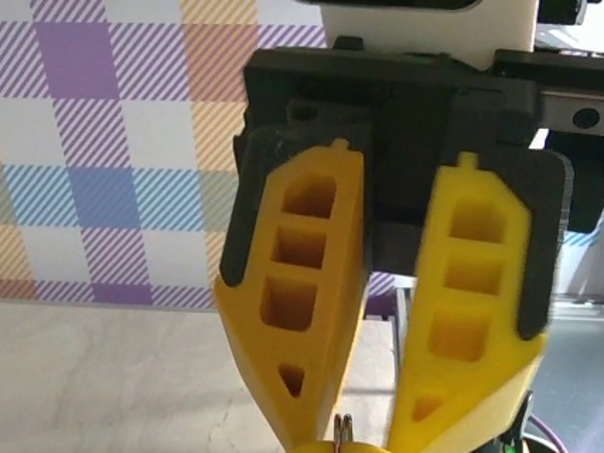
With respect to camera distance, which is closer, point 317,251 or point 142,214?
point 317,251

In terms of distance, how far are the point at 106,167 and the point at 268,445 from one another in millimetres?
429

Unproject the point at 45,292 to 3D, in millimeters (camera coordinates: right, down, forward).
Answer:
(-381, 99, 841)

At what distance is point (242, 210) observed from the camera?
0.391 ft

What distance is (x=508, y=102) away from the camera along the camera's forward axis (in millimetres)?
122

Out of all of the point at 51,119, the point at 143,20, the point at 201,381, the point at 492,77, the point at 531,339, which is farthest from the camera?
the point at 51,119

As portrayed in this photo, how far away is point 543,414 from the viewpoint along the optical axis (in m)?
0.540

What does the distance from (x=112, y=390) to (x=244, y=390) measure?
0.461 ft

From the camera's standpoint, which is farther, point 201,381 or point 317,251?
point 201,381

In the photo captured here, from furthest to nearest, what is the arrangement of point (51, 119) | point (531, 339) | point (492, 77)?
point (51, 119) > point (492, 77) > point (531, 339)

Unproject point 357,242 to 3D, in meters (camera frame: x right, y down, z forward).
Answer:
(0.013, 0.004, 0.126)

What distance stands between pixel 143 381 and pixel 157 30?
40.0cm

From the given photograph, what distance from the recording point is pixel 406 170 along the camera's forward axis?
0.470 ft

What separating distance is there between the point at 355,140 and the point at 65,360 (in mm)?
611

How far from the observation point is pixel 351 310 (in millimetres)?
129

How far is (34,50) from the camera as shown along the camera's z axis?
0.694m

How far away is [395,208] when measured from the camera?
15.2 centimetres

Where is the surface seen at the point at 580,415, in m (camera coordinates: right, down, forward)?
(0.284, 0.192, 0.536)

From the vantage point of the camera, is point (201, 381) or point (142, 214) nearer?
point (201, 381)

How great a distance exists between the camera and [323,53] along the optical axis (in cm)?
14.1

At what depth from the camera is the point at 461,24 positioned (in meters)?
0.138

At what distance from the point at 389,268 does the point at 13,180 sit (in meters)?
0.737
